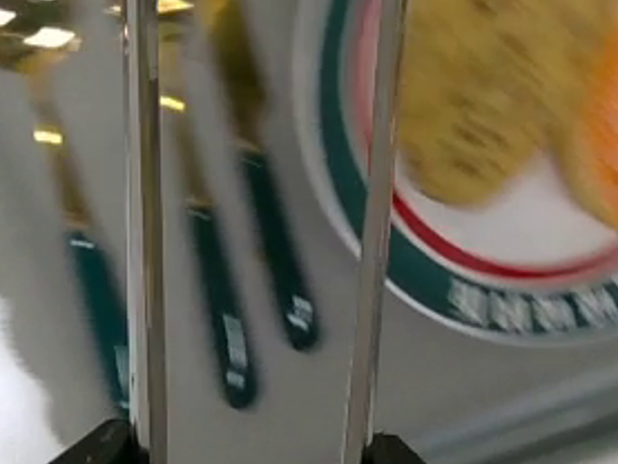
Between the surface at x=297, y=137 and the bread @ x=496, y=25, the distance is 8 centimetres.
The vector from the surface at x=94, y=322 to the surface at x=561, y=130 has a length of 18 centimetres.
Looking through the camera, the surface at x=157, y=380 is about 34 centimetres away.
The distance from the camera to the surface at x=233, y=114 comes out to 32 centimetres.
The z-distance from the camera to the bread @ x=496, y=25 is 30 centimetres.
